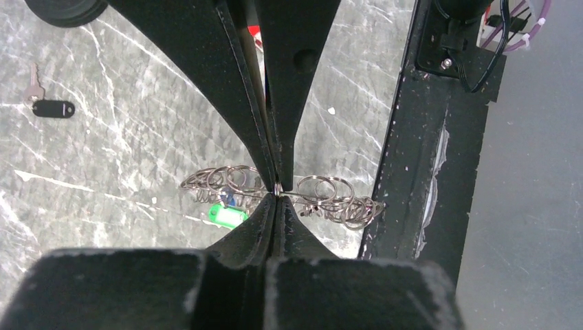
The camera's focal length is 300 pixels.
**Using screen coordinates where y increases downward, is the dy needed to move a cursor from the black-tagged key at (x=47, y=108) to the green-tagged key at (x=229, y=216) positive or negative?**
positive

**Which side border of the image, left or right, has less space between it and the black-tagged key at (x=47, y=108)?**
left

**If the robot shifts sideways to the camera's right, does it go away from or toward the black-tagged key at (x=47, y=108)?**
away from

